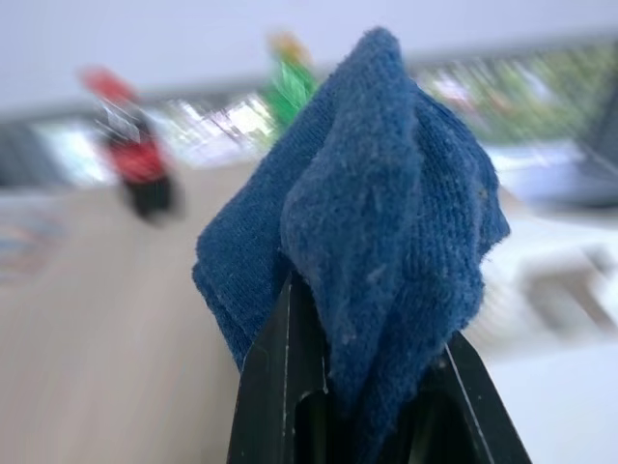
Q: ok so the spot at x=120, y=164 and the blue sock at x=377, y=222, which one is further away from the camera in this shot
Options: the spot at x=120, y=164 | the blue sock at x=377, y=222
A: the spot at x=120, y=164
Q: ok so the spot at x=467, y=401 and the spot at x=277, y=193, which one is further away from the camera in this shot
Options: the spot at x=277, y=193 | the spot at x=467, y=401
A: the spot at x=277, y=193
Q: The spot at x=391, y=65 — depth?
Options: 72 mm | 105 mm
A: 72 mm
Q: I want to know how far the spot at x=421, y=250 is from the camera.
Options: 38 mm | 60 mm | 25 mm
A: 60 mm
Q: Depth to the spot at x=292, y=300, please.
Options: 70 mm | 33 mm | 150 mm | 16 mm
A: 70 mm
